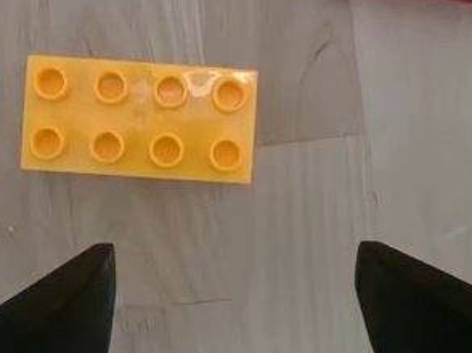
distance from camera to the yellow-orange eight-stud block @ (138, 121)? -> About 0.139 metres from the camera.
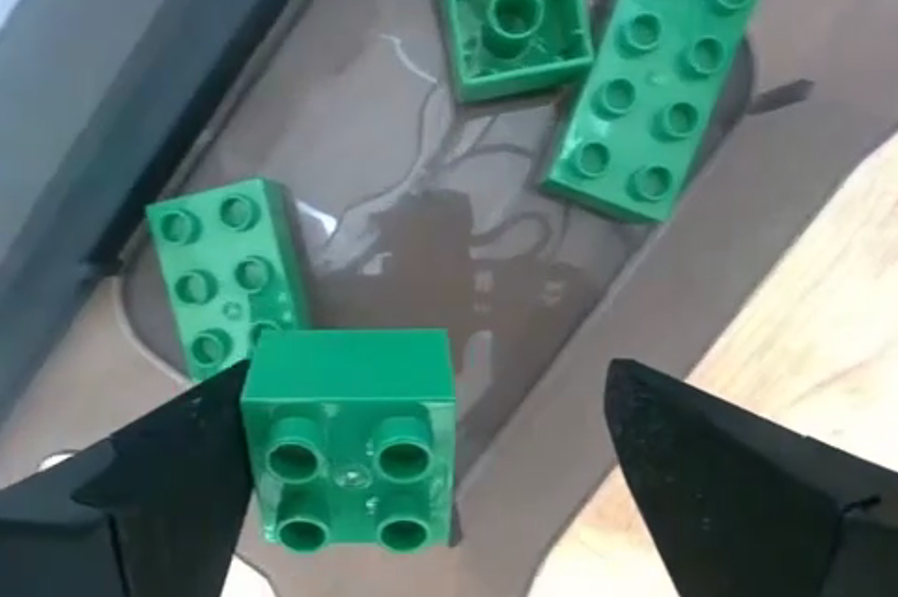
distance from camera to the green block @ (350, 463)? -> About 0.092 metres from the camera.
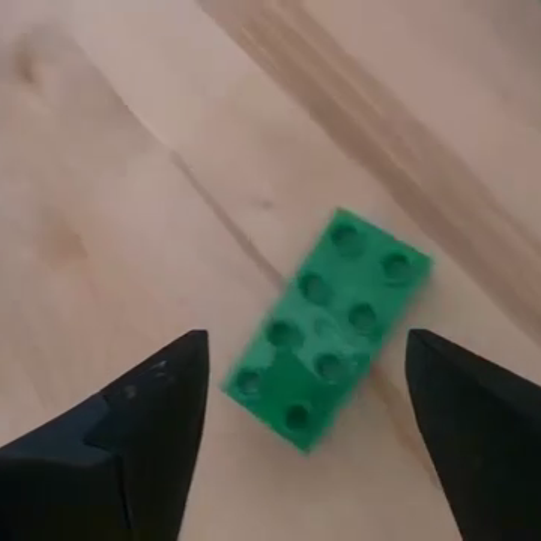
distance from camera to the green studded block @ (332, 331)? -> About 0.132 metres from the camera.
